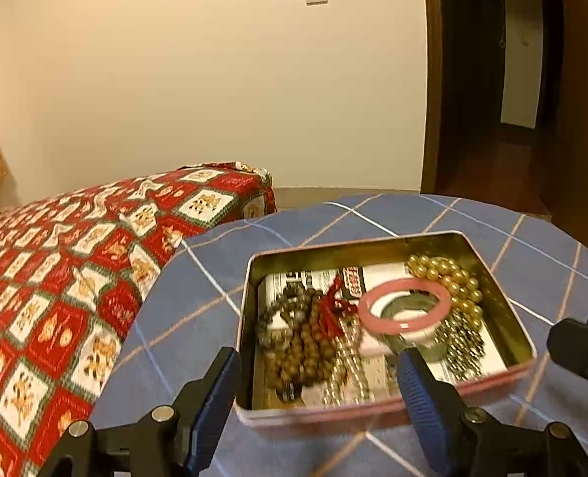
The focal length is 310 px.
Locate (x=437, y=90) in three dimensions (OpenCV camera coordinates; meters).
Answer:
(0.596, -0.658, 1.118)

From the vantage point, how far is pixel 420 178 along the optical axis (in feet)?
4.566

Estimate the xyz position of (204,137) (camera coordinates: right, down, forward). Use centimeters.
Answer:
(-45.3, -51.6, 145.2)

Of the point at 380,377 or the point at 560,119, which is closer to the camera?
the point at 380,377

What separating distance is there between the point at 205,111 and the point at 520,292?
1467 mm

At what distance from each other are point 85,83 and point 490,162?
9.131 feet

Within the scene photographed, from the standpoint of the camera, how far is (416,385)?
87 millimetres

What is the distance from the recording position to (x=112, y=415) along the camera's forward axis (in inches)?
7.47

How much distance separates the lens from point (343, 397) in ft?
0.639

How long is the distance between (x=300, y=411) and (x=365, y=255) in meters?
0.162

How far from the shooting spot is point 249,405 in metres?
0.190

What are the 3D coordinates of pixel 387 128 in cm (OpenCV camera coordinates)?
(40.8, -50.2, 127.8)

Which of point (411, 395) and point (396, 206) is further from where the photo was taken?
point (396, 206)

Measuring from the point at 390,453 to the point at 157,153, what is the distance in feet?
5.668

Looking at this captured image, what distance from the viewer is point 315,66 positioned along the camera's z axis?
3.834 ft

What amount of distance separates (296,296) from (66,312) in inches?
11.43

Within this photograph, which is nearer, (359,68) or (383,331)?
(383,331)

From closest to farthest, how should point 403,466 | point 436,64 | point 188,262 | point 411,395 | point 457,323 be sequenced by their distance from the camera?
point 411,395 → point 403,466 → point 457,323 → point 188,262 → point 436,64

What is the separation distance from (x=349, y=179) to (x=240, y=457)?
1.411 m

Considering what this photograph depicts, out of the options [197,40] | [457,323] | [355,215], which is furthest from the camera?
[197,40]

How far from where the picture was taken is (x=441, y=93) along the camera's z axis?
112.2 cm

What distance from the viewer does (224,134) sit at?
1.429 m

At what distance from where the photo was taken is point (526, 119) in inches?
90.70
